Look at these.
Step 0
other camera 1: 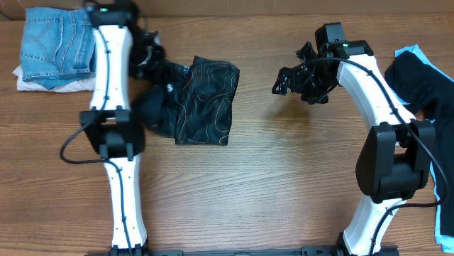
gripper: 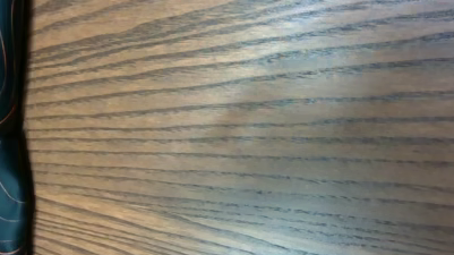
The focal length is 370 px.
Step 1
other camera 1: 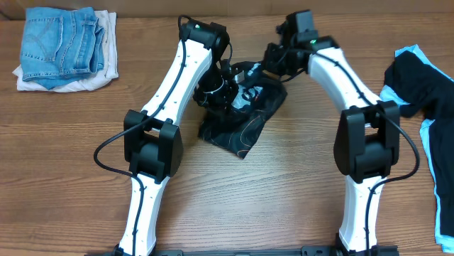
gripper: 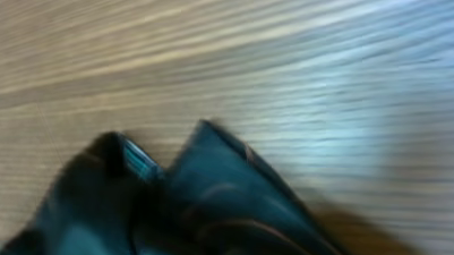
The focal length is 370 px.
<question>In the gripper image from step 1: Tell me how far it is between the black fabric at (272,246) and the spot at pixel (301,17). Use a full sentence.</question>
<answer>The segment joining the black fabric at (272,246) and the spot at pixel (301,17) has a length of 3.8 inches.</answer>
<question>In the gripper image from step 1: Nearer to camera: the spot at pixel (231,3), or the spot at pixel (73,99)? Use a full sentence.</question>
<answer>Of the spot at pixel (231,3) and the spot at pixel (73,99), the shallower in depth is the spot at pixel (231,3).</answer>
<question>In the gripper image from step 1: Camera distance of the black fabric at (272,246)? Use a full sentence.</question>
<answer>The camera depth at the black fabric at (272,246) is 6.1 inches.</answer>
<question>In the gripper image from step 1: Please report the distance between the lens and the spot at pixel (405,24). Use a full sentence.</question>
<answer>The depth of the spot at pixel (405,24) is 5.8 inches.</answer>
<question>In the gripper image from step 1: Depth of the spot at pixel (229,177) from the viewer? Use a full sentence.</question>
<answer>The spot at pixel (229,177) appears at a camera distance of 6.6 inches.</answer>
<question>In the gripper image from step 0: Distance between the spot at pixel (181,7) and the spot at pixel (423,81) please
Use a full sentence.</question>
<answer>Going straight from the spot at pixel (181,7) to the spot at pixel (423,81) covers 4.1 inches.</answer>
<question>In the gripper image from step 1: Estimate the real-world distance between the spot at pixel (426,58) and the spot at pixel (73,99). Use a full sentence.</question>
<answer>The distance from the spot at pixel (426,58) to the spot at pixel (73,99) is 6.9 inches.</answer>
